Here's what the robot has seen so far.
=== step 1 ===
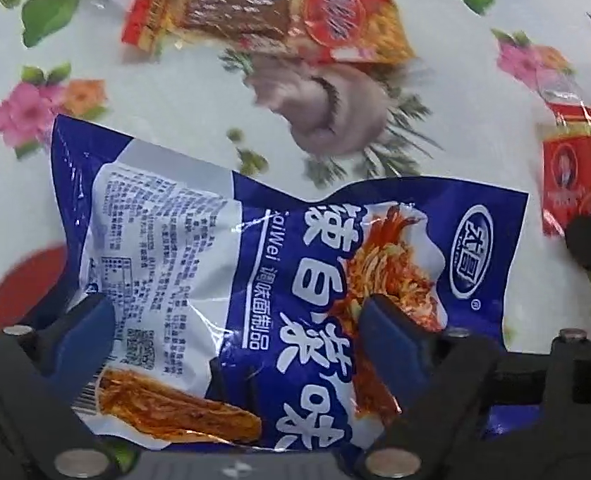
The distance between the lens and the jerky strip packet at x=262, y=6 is 0.253 m.
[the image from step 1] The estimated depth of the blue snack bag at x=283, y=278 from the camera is 0.149 m.
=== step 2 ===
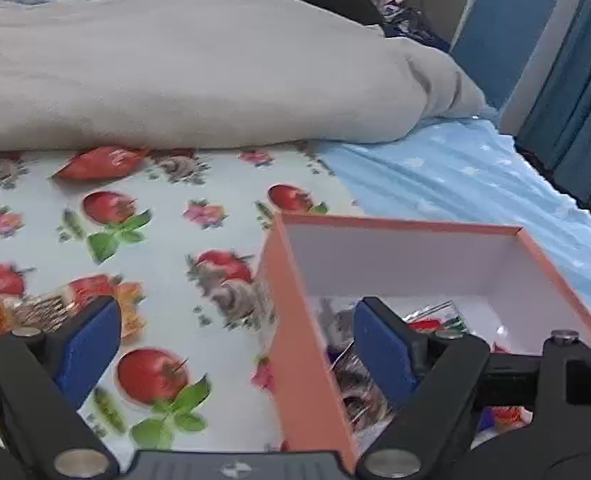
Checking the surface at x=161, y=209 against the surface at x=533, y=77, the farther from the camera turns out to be the surface at x=533, y=77.
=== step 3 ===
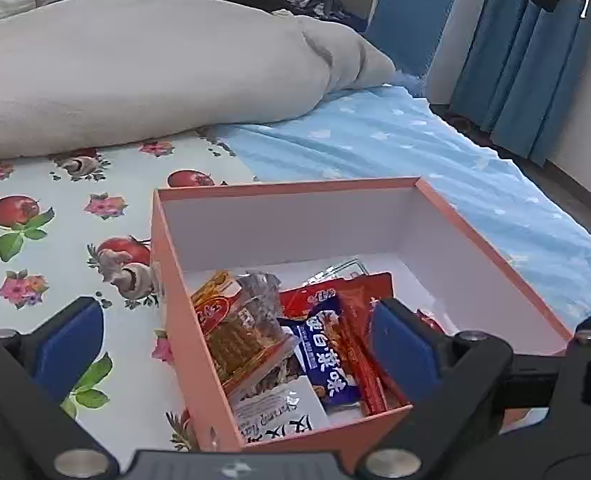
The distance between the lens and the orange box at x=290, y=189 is 0.588 m.
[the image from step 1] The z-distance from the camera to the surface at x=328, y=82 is 0.234 m.
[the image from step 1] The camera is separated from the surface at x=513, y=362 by 0.097 m.
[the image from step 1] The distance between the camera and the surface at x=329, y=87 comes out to 0.232 m.
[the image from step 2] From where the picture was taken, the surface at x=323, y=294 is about 0.609 m away.
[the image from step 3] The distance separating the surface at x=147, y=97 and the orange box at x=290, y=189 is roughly 0.336 m.
